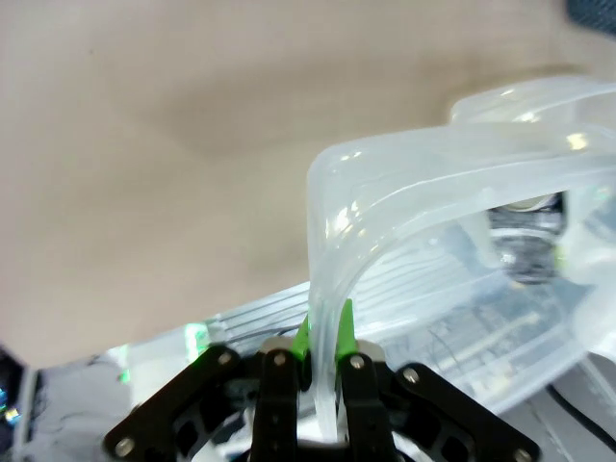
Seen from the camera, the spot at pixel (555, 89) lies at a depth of 37.7 centimetres.
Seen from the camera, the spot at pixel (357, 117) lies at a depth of 33.5 centimetres.
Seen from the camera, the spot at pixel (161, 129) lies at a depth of 28.3 centimetres.
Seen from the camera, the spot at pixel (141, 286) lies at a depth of 37.1 centimetres.
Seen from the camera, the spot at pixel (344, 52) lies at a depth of 29.2 centimetres.
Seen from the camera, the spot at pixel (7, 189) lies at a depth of 25.3 centimetres.
